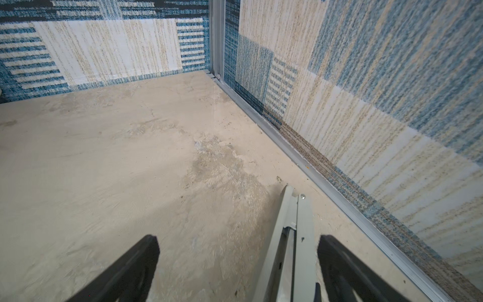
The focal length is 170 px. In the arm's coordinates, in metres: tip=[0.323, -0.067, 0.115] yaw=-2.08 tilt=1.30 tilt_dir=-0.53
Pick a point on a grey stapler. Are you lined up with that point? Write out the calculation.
Grey stapler: at (294, 235)
Going straight down, the gripper lands at: (232, 290)
Error right in the picture ≈ 0.064 m
Error up in the picture ≈ 0.044 m
Picture right, in the arm's axes = (cos(yaw), sin(yaw)) = (cos(-2.08), sin(-2.08)) = (-0.487, -0.873)
Picture up, in the arm's axes = (-sin(yaw), cos(yaw)) = (0.873, -0.487)
Move = error right × picture right + error up × picture up = 0.064 × (-0.487, -0.873) + 0.044 × (0.873, -0.487) = (0.007, -0.077) m
Goal = tip + move = (0.323, -0.067) + (0.007, -0.077) = (0.330, -0.144) m
Length of the move = √(0.007² + (-0.077)²) = 0.077 m
Lined up (within 0.02 m)? 0.077 ≥ 0.02, so no
